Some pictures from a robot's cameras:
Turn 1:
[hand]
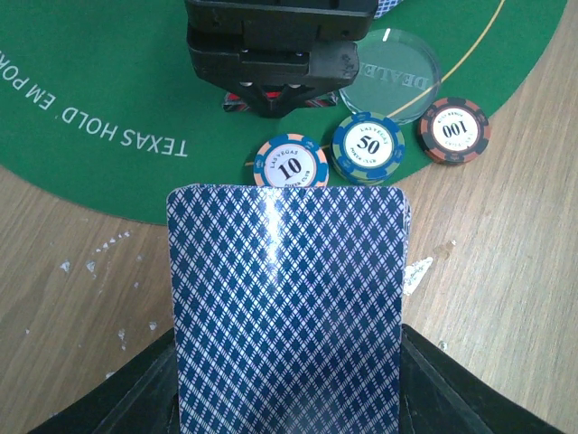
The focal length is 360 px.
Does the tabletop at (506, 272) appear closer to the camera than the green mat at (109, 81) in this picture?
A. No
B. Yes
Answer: B
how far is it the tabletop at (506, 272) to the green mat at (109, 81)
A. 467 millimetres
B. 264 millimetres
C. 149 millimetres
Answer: B
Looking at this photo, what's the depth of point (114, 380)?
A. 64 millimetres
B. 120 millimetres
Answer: A
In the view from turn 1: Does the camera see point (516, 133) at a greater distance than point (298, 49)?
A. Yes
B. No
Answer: A
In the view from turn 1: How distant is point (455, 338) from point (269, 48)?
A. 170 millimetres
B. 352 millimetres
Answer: A
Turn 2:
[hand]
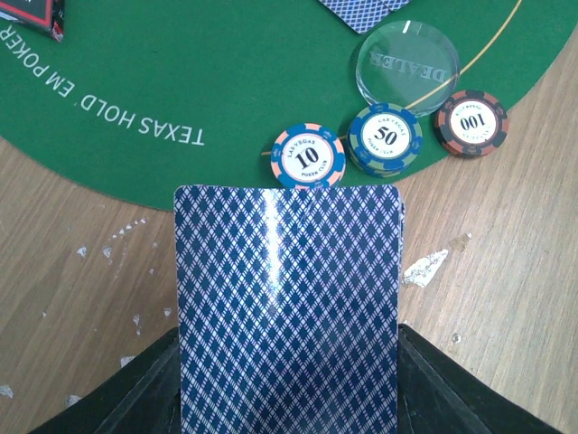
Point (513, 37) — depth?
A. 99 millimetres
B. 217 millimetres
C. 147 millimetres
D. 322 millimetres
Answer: B
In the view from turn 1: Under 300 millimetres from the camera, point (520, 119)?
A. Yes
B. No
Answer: A
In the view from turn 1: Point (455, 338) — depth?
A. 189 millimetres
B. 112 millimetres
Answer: A
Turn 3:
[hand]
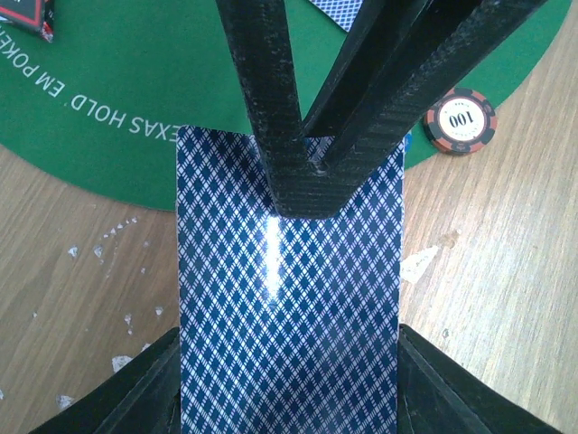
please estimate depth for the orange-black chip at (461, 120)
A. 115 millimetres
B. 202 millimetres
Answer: B
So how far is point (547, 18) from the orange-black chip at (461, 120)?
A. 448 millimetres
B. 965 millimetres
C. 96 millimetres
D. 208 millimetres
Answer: C
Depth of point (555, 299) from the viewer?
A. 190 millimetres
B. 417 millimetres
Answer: A
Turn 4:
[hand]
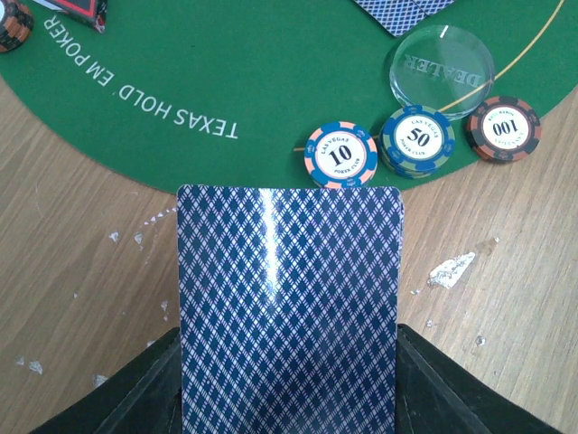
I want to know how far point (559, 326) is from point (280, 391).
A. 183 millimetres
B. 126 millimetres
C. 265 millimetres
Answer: A
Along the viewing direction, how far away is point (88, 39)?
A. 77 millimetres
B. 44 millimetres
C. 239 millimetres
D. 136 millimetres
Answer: C
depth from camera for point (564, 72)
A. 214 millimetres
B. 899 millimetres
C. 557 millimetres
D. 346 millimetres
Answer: A
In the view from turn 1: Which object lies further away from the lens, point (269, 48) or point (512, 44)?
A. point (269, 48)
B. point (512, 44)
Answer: B
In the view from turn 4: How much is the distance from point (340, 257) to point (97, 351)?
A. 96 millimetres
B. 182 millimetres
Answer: B
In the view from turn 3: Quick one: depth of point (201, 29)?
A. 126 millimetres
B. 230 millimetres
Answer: B
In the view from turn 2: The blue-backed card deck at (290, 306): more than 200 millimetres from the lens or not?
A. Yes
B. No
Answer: B
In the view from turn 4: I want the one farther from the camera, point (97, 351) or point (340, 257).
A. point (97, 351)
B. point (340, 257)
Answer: A
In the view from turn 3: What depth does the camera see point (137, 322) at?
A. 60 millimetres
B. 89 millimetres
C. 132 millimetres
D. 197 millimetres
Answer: D
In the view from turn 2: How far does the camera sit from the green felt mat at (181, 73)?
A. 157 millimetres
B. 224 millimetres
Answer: B
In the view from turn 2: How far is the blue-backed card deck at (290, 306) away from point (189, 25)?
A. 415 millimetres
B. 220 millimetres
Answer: B
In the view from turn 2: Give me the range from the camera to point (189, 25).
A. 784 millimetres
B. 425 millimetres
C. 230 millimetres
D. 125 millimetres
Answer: C
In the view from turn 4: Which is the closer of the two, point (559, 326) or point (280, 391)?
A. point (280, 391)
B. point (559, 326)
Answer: A
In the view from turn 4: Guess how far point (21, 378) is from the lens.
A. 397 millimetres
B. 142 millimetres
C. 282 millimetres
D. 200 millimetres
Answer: D
